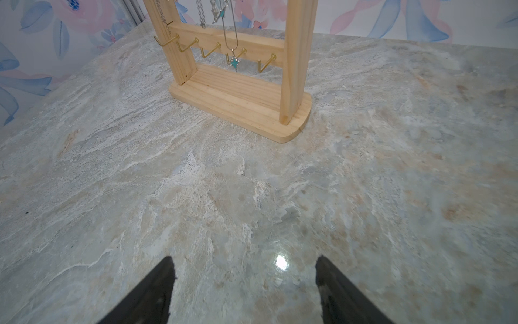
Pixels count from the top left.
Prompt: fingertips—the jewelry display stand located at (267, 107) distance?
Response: 8.6in

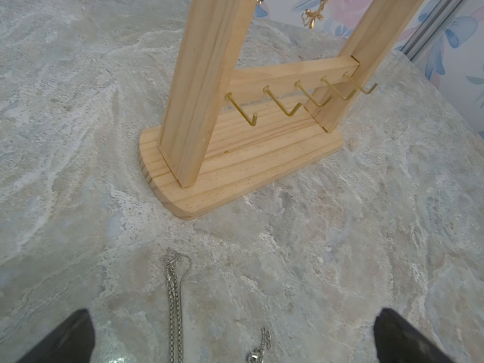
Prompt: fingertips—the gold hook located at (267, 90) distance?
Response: 7.0in

